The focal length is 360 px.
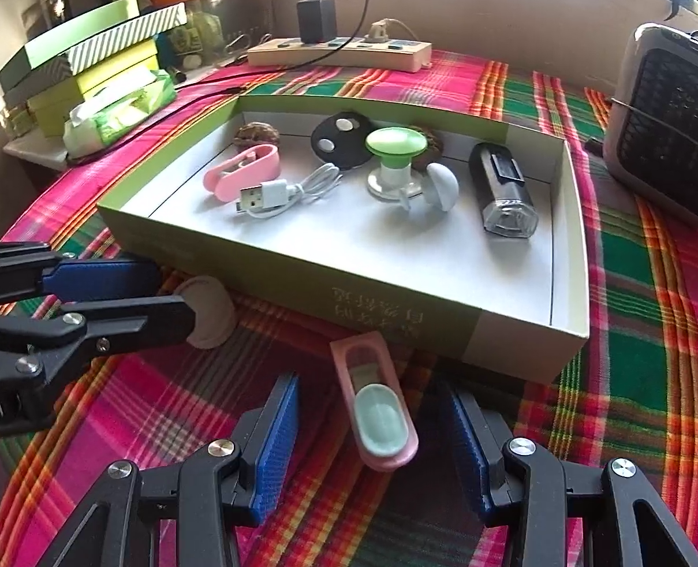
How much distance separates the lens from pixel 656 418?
0.329 ft

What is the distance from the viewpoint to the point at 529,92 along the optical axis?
326 mm

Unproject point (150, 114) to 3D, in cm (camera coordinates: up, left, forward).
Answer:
(19.8, 23.4, 33.5)

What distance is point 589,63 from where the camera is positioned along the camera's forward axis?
371 millimetres

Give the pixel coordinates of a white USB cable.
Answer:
(284, 191)

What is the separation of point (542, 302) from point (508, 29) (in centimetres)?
50.4

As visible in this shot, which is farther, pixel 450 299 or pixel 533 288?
pixel 533 288

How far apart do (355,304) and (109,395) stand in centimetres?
12.0

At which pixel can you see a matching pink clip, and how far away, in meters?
[241, 171], 0.198 meters

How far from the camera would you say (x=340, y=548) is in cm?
9.1

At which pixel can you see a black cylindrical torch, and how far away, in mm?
(503,189), 163 mm

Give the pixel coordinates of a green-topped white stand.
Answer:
(394,163)

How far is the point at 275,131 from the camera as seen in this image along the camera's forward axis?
0.223m

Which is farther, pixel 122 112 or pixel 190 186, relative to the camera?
pixel 122 112

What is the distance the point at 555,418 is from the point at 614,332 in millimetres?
57

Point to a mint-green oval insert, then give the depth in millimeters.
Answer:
(379,411), 100 millimeters

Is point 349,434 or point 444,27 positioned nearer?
point 349,434

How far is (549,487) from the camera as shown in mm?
58

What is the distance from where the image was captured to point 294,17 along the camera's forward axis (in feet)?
1.737

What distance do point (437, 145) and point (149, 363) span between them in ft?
0.635

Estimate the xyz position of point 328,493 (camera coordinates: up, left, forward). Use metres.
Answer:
(-0.070, 0.008, 0.103)

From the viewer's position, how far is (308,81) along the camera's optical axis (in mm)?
354
